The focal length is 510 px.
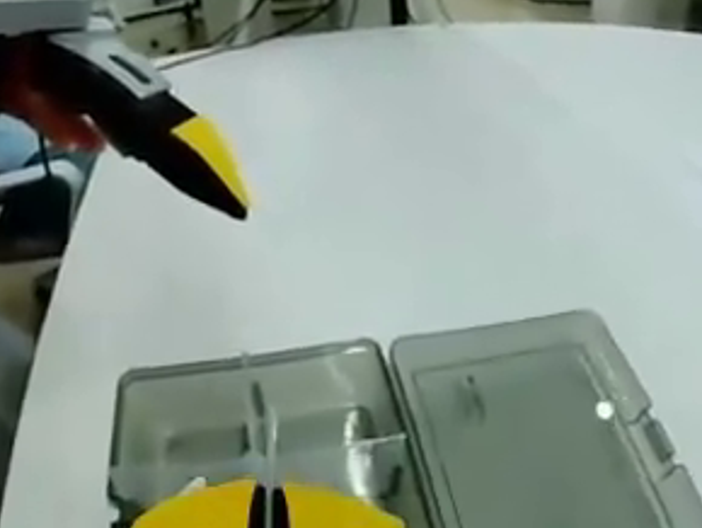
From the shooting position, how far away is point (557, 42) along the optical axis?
0.696 meters

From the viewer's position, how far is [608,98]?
1.758 feet

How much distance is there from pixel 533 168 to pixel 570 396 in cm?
24.4

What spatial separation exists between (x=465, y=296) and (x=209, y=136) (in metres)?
0.177

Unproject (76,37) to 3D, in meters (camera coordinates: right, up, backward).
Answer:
(-0.127, 0.109, -0.201)

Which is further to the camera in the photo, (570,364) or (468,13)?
(468,13)

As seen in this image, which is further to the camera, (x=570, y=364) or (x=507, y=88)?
(x=507, y=88)

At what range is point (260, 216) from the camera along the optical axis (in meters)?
0.368

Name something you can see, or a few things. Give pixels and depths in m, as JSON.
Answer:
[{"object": "box", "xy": [194, 415], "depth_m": 0.225}]

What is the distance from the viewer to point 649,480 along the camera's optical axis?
18.3 cm

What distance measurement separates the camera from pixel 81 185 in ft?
2.620

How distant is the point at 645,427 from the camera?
0.198 meters

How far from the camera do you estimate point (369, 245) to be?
1.117ft

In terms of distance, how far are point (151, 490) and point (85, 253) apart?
0.767 feet

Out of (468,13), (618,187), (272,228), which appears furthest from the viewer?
(468,13)

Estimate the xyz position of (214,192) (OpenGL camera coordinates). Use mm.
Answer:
(-56, 29, -203)

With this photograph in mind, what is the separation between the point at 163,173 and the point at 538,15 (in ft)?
14.059

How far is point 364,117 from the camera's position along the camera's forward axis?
0.489m
